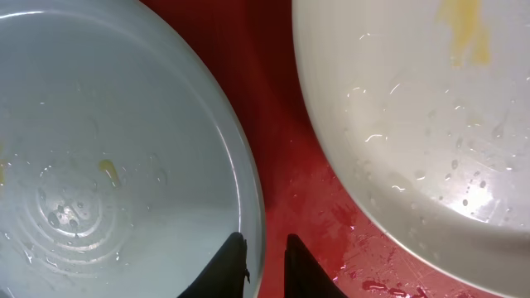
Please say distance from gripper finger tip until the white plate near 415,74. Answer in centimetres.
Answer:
Looks like 8.1 centimetres.
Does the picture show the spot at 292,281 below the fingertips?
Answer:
Yes.
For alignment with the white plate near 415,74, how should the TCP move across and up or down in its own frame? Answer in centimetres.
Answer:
Move the gripper 5.3 centimetres right and 5.6 centimetres up.
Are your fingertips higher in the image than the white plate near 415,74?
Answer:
No.
